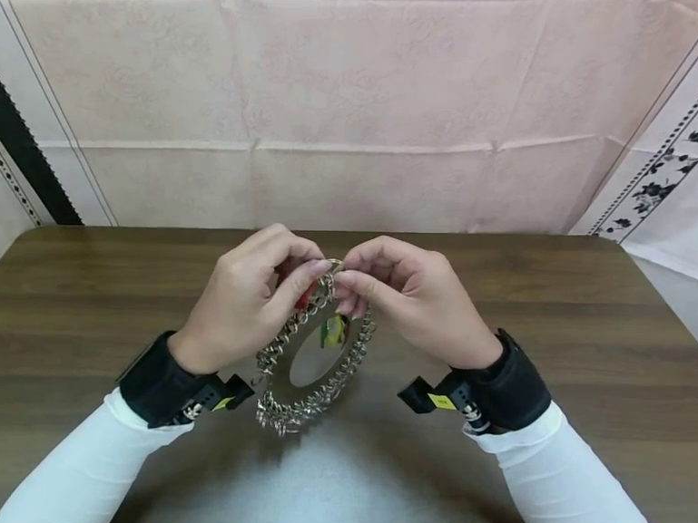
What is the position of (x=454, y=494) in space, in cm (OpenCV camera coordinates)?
(10.4, 25.9, 43.0)

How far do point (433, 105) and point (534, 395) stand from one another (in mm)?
413

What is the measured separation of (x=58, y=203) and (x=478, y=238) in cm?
70.4

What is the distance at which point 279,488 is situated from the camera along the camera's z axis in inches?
16.43

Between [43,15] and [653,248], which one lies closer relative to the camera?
[43,15]

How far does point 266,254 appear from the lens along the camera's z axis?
29.2cm

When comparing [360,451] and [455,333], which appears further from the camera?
[360,451]

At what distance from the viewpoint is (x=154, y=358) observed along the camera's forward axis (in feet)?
0.962

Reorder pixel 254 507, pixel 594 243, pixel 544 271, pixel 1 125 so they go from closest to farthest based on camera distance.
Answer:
pixel 254 507 < pixel 1 125 < pixel 544 271 < pixel 594 243

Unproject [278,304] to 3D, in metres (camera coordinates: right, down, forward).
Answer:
(-0.052, 0.035, 0.308)

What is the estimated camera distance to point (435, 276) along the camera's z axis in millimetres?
307

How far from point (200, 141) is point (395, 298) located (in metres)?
0.424

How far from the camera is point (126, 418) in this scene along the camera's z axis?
29.3cm

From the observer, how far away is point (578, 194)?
2.505 ft

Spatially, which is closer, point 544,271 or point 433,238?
point 544,271

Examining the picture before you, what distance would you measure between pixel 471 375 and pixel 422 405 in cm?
6.1

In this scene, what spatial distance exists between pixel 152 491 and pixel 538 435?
36.3cm

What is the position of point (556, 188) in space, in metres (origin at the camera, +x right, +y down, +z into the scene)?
(0.332, -0.130, 0.743)

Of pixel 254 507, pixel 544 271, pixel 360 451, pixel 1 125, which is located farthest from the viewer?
pixel 544 271

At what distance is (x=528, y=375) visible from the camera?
315 millimetres

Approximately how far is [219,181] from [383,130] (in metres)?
0.254

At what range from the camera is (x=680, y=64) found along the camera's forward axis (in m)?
0.563

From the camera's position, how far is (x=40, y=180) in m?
0.622
